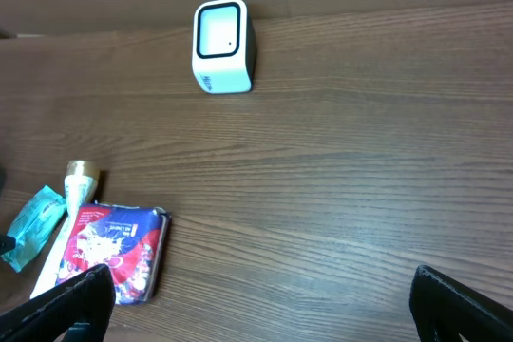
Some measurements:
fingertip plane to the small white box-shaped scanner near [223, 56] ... 0.42 meters.
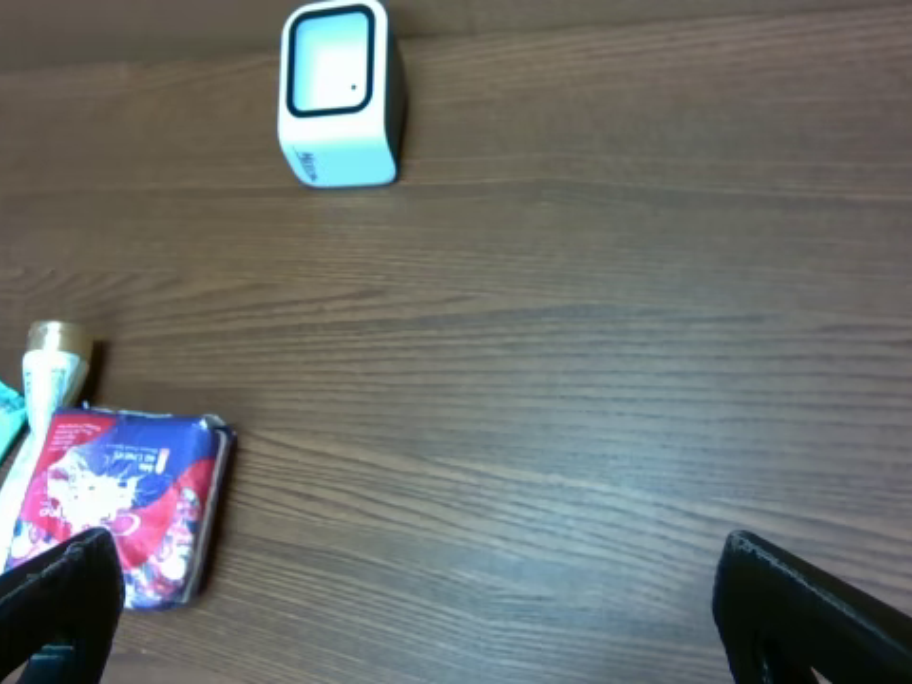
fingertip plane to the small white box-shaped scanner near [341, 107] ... 0.42 meters.
